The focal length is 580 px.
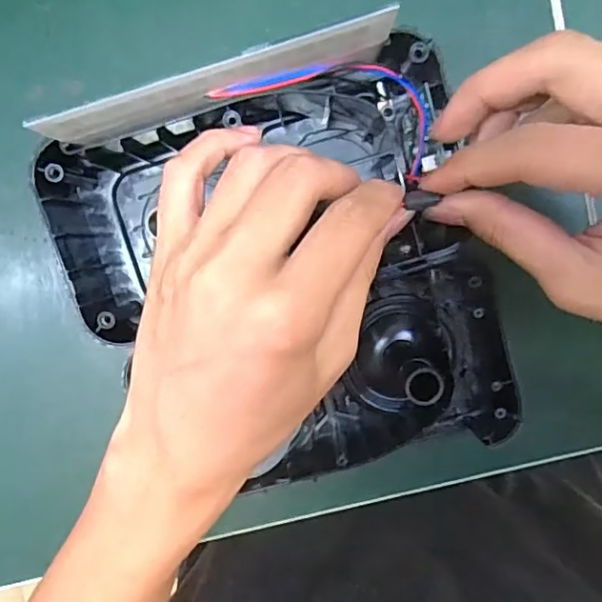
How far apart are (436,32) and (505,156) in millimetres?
134

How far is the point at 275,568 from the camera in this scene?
31.5cm

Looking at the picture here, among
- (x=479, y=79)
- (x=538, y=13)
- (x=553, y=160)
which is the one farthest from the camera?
(x=538, y=13)

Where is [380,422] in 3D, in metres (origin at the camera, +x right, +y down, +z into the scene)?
(0.043, 0.066, 0.307)

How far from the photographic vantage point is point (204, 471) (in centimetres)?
20.8

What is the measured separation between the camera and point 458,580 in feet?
0.949

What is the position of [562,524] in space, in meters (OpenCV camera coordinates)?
(0.167, 0.143, 0.361)

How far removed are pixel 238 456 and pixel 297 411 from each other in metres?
0.027

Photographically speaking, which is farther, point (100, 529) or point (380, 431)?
point (380, 431)

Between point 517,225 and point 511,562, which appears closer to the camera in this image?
point 517,225

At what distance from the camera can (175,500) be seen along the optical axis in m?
0.213

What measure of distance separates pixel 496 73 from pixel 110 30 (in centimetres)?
19.0

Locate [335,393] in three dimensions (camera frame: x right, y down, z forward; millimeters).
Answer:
(19, 50, 305)

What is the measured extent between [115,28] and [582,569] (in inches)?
14.66

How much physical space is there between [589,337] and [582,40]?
6.58 inches

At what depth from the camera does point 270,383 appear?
0.188 metres

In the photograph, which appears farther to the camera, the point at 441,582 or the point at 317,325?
the point at 441,582

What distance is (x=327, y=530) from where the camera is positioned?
0.343 meters

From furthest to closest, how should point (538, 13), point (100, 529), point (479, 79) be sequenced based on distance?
1. point (538, 13)
2. point (100, 529)
3. point (479, 79)

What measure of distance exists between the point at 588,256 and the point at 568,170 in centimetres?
3.7

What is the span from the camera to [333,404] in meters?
0.305

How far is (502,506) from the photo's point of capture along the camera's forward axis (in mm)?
381

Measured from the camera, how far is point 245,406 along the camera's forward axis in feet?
0.624
